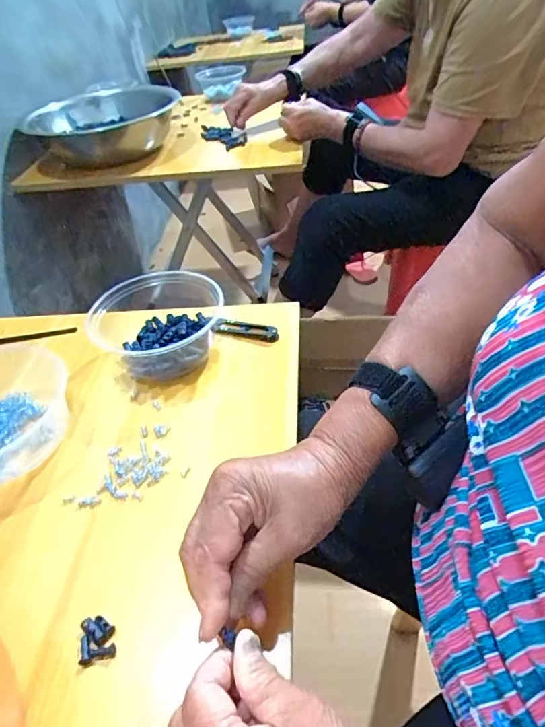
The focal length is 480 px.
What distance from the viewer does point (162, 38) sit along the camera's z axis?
6.997 ft

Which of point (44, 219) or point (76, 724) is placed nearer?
point (76, 724)

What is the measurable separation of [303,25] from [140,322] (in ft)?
6.343

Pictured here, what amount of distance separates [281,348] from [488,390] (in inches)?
11.95

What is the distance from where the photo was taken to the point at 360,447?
0.304m

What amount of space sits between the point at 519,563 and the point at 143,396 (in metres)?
0.360

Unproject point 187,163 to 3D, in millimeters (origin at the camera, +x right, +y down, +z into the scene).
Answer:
(-169, -396, 954)

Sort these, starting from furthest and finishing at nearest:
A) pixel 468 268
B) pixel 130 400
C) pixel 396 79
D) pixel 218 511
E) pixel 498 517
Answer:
pixel 396 79 → pixel 130 400 → pixel 468 268 → pixel 218 511 → pixel 498 517

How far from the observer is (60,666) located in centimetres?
30.5

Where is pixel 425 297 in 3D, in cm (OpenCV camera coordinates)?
(10.5, -4.5, 33.0)

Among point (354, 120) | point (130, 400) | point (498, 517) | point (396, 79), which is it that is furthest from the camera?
point (396, 79)

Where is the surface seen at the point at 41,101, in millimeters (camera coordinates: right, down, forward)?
(-528, -597, 1098)

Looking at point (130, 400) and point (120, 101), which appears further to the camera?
point (120, 101)

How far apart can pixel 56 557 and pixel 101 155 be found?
0.843 meters

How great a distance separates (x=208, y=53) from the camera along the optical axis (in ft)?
5.856

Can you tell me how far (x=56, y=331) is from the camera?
56.6cm

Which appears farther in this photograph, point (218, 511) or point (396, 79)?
point (396, 79)

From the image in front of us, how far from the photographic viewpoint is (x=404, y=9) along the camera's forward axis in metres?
1.010

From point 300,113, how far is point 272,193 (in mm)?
735

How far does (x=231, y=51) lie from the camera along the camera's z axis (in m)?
1.788

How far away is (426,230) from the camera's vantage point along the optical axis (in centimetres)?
103.1

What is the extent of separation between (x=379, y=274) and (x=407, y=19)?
0.690 metres

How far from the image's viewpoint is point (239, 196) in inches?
87.84
